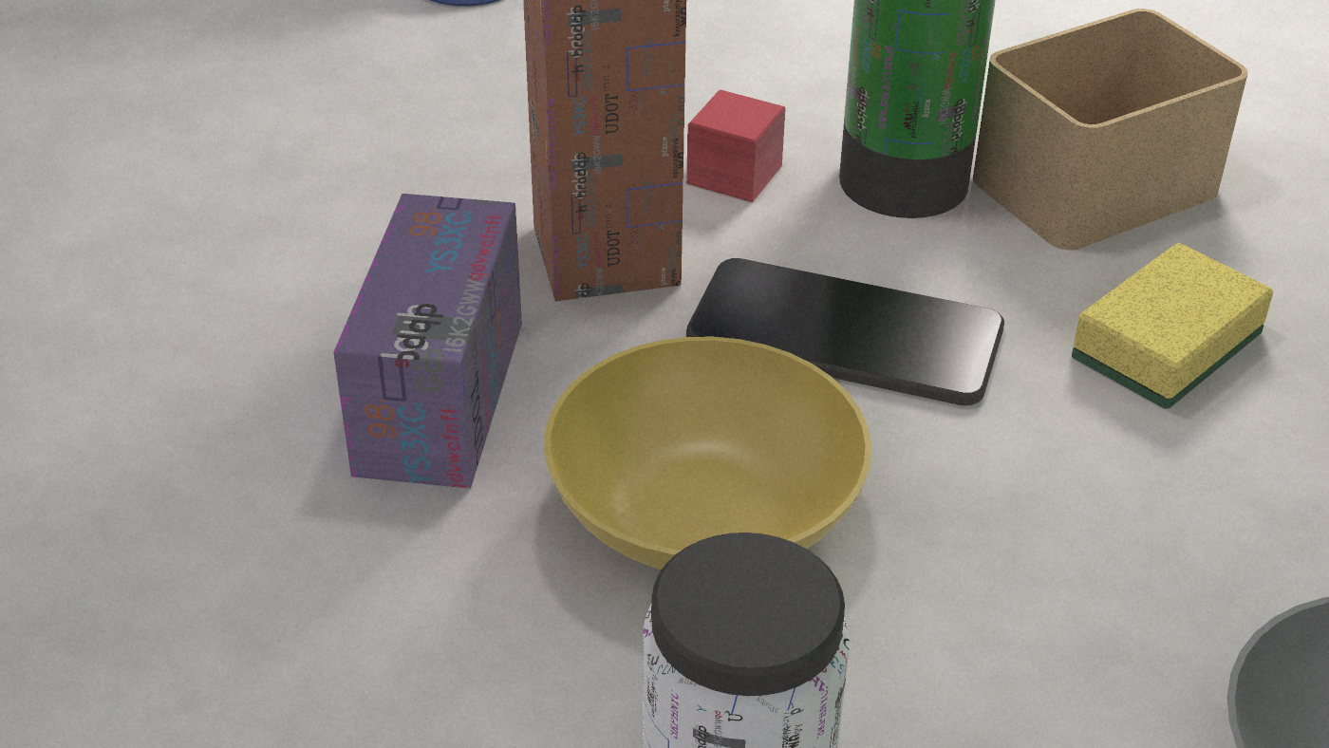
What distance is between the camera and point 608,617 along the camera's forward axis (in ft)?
2.597

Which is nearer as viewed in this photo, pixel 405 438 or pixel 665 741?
pixel 665 741

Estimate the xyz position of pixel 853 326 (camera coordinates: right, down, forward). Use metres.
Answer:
(0.099, -0.025, 0.938)

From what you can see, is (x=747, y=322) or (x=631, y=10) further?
(x=747, y=322)

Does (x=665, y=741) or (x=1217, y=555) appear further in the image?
(x=1217, y=555)

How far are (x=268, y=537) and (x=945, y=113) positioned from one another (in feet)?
1.414

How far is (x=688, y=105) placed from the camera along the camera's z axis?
111.8 cm

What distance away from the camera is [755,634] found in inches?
25.40

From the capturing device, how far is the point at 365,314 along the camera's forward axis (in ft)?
2.716

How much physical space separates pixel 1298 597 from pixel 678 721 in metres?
0.316

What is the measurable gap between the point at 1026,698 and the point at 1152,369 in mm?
214

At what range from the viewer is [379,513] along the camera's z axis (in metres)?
0.840

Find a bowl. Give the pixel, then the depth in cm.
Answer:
(705, 446), 87.1 cm

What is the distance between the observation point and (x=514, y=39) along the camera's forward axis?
3.869 ft

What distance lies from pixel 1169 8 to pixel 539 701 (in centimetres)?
72.3

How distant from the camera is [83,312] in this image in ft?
3.129

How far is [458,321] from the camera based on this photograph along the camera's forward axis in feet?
2.706

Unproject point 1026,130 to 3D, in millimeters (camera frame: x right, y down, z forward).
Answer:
(201, -135, 994)

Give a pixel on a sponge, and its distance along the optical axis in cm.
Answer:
(1171, 325), 90.7 cm
